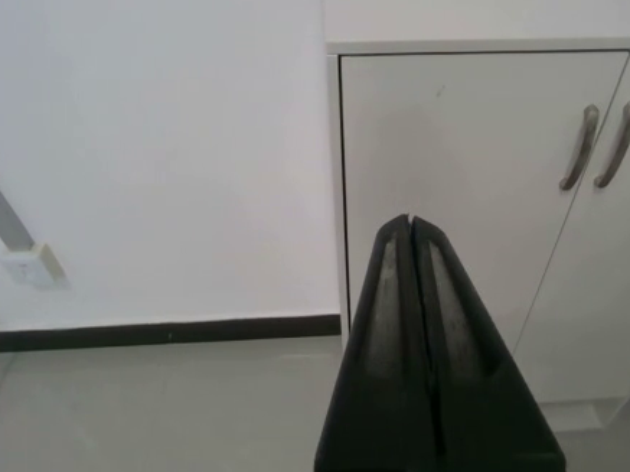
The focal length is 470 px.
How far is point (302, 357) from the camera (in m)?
1.093
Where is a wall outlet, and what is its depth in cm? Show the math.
Pixel: (32, 266)
Edge pixels: (11, 274), (57, 262)
Apparent span = sqrt((57 - 11)^2 + (274 - 262)^2) = 48 px
Physical span ≈ 8.7 cm
Distance = focal length * physical span / apparent span = 470 * 8.7 / 48 = 85.2 cm
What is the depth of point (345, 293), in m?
0.578
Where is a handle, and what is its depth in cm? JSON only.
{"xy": [590, 123], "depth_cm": 44.9}
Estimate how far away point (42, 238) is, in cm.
88.3
